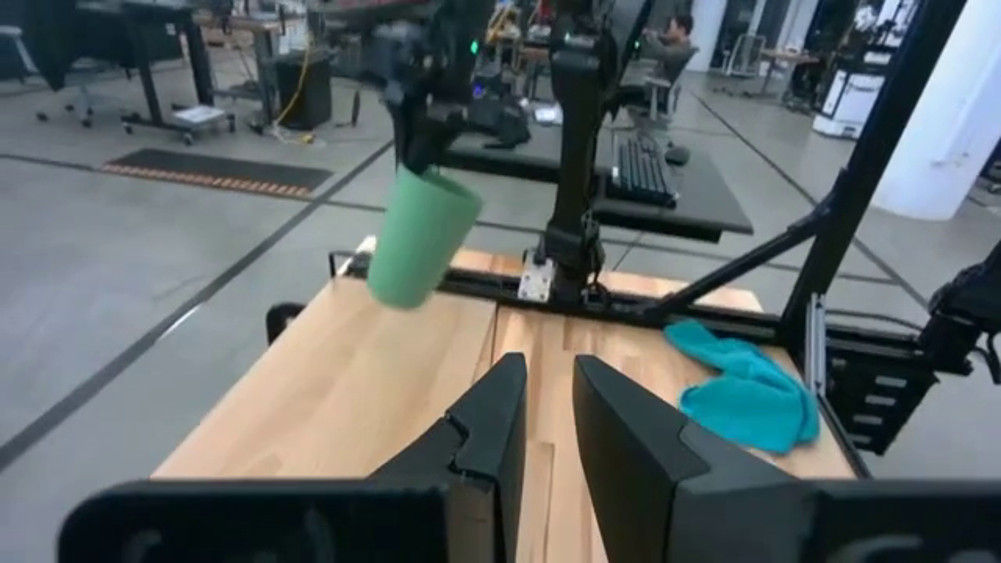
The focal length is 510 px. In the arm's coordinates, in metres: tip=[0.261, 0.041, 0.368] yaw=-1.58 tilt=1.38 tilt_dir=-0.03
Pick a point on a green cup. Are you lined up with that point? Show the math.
Green cup: at (418, 235)
Where the gripper would land, going straight down: below the image
Gap right in the image ≈ -0.077 m
Gap up in the image ≈ 0.336 m
Image right, in the arm's axes = (cos(yaw), sin(yaw)) = (cos(-1.58), sin(-1.58)) = (-0.009, -1.000)
Image up, in the arm's axes = (-sin(yaw), cos(yaw)) = (1.000, -0.009)
Move = gap right × image right + gap up × image up = -0.077 × (-0.009, -1.000) + 0.336 × (1.000, -0.009) = (0.337, 0.074) m
Goal = tip + move = (0.261, 0.041) + (0.337, 0.074) = (0.598, 0.115) m
Distance to move = √(0.337² + 0.074²) = 0.345 m
Lined up (within 0.02 m)? 0.345 ≥ 0.02, so no
